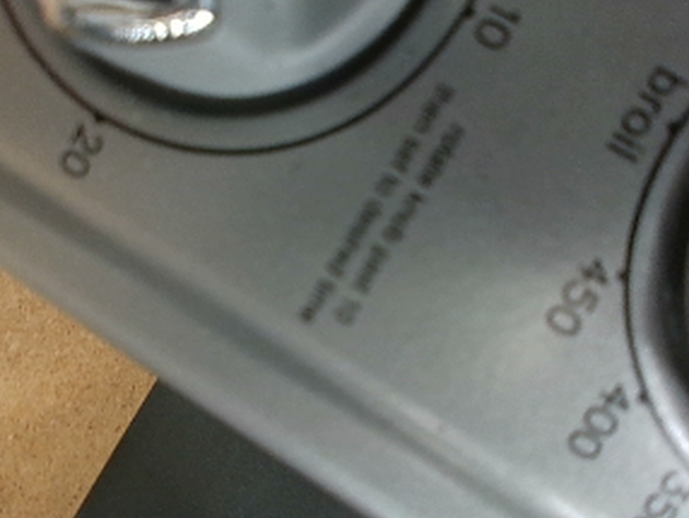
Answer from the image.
Is the spot at (121,121) more distant from the camera than 3 cm?
Answer: Yes
What's the camera depth reading for the spot at (523,461)?
Answer: Approximately 5.8 cm
depth from camera for the spot at (15,222)
Answer: Approximately 6.4 cm
Compute the depth of the spot at (179,232) in camera coordinates.
Answer: Approximately 6.1 cm
Please tell me the depth of the spot at (114,66) as seen from the camera.
Answer: Approximately 6.1 cm
